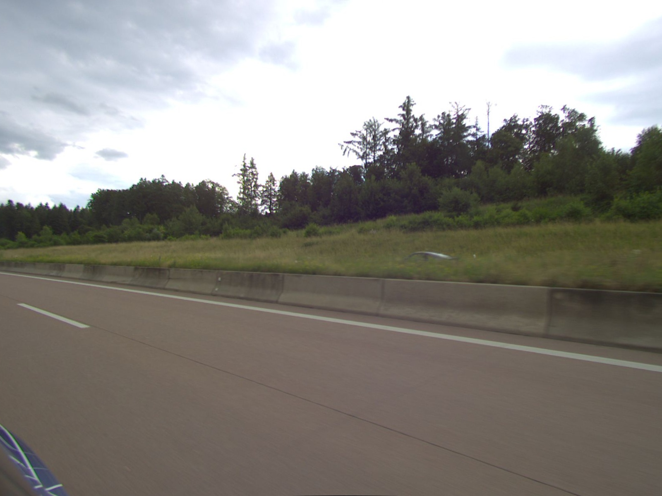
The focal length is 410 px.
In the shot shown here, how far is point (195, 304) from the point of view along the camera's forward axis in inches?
470

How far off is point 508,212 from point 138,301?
42.1 m

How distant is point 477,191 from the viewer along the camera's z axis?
58455 mm

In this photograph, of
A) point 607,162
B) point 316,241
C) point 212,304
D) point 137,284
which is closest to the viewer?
point 212,304

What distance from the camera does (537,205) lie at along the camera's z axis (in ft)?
156

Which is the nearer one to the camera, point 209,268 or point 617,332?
point 617,332

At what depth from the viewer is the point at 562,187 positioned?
1973 inches

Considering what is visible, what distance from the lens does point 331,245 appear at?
48333 millimetres

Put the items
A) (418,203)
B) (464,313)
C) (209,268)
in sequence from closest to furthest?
(464,313), (209,268), (418,203)

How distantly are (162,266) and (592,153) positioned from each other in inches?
2060

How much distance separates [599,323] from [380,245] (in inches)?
1469

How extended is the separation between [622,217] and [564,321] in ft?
107

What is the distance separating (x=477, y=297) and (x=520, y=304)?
81 centimetres

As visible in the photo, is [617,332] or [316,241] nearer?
[617,332]

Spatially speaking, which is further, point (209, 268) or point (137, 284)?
point (137, 284)

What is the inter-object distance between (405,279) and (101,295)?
1152 centimetres

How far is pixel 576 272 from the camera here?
6979mm

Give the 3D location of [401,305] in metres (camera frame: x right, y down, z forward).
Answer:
(1.52, 1.20, 8.77)

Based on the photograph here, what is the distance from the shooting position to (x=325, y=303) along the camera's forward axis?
1026 cm

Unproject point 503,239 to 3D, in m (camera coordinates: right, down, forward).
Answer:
(14.89, -0.76, 34.93)

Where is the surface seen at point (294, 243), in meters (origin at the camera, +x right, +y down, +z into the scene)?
(-4.68, -0.56, 54.18)

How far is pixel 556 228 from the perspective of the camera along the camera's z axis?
112 ft

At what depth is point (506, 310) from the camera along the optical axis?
7.23 metres
